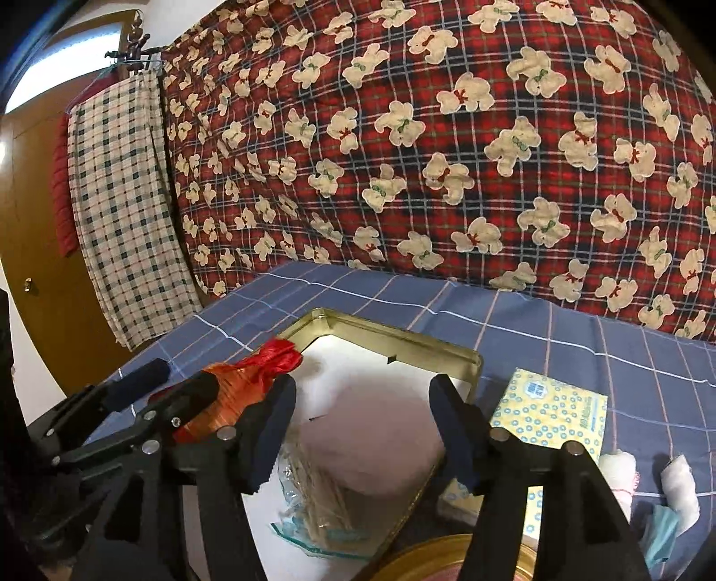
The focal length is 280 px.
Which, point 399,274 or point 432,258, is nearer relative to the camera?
point 432,258

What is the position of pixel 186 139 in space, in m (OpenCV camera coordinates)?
(-0.530, -0.512, 0.592)

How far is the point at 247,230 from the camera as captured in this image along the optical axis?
667mm

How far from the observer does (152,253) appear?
0.713m

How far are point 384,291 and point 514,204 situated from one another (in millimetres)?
239

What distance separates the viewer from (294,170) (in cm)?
45.1

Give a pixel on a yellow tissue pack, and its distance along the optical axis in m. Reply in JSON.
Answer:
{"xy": [551, 411], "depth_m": 0.148}

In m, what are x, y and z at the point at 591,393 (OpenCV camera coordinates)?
(0.177, 0.066, 0.149)

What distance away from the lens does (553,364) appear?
0.821 feet

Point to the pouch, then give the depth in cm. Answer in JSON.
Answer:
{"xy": [251, 380], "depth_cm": 17.6}

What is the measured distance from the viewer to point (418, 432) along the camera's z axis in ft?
0.681

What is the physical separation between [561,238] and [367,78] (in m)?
0.353

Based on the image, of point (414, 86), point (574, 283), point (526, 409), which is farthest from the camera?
point (574, 283)

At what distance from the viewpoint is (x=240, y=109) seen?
43.4 cm

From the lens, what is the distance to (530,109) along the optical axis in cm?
21.7

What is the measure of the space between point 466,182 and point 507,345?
8.55 inches

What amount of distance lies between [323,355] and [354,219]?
25.6cm

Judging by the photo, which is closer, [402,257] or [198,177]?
[402,257]

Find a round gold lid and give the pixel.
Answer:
(448, 559)

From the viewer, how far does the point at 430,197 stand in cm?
36.3
